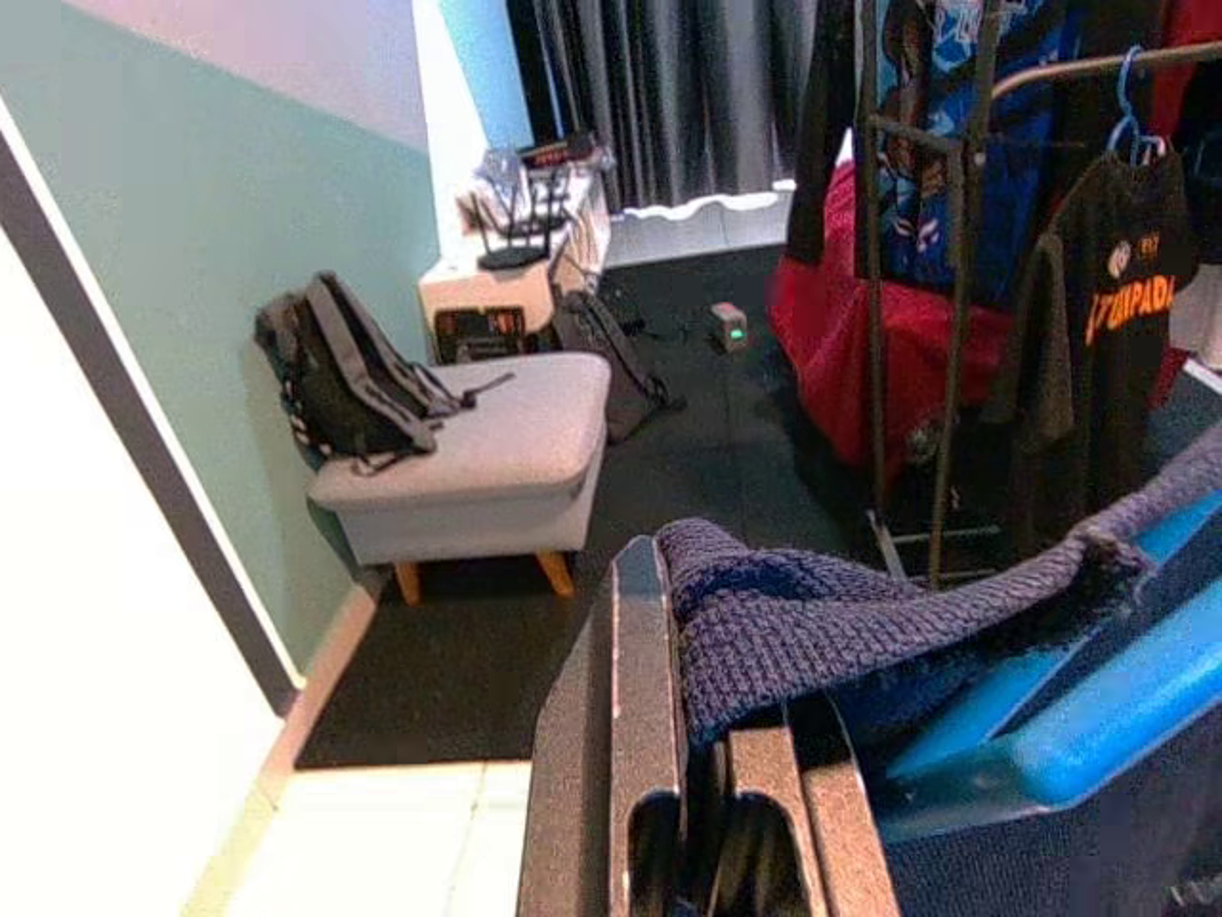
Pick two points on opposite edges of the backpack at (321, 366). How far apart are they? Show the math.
Actual span ≈ 32.4 cm
Endpoints: (257, 330), (434, 431)
Span in pixels = √((434 - 257)² + (431 - 330)²) = 204 px
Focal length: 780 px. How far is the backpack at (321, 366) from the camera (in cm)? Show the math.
Distance = focal length · actual span / span in pixels = 780 · 32.4 / 204 = 123.9 cm
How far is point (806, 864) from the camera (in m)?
0.061
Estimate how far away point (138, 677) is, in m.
0.937
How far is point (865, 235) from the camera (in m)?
1.139
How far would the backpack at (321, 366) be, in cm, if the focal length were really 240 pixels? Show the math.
Distance = focal length · actual span / span in pixels = 240 · 32.4 / 204 = 38.1 cm
